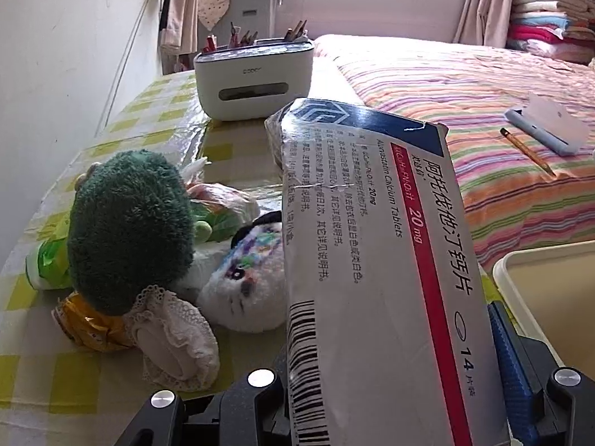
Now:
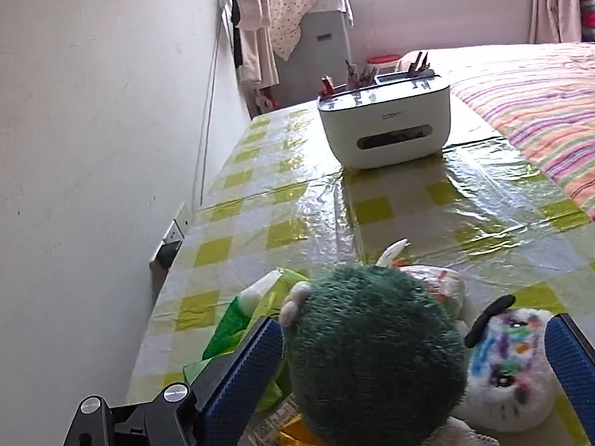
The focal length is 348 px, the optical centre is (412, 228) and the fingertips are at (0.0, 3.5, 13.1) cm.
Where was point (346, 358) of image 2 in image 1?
[93, 206]
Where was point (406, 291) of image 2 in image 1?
[153, 164]
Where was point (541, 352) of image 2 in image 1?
[278, 253]
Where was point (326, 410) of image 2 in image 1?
[73, 249]
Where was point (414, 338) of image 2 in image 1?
[140, 194]
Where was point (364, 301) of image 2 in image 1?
[119, 166]
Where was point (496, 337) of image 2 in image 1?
[248, 239]
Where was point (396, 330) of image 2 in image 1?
[129, 186]
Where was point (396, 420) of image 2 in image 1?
[112, 264]
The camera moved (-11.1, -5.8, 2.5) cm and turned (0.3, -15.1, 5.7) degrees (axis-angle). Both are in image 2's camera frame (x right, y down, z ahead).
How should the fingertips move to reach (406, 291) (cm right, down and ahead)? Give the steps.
Match in image 1: (153, 164)
Lens distortion: too large to triangulate
Depth by eye ~ 18.0 cm
Right of the camera = (x - centre x) * depth / focal length = (406 - 412) * 18.0 / 348 = -0.3 cm
Down from the camera = (y - centre y) * depth / focal length = (291 - 228) * 18.0 / 348 = 3.3 cm
Offset = (right, down, depth) - fingertips = (-0.3, 3.3, 18.0) - (0.0, 3.5, 13.1) = (-0.3, -0.2, 4.9) cm
If I closed now, would that point be between the fingertips? no
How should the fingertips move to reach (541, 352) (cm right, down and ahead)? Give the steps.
Match in image 1: (278, 253)
Lens distortion: too large to triangulate
Depth by eye ~ 20.5 cm
Right of the camera ~ 8.5 cm
Down from the camera ~ 8.1 cm
Offset = (right, down, depth) - fingertips = (8.5, 8.1, 20.5) - (0.0, 3.5, 13.1) = (8.5, 4.6, 7.4) cm
If I closed now, would that point be between the fingertips? no
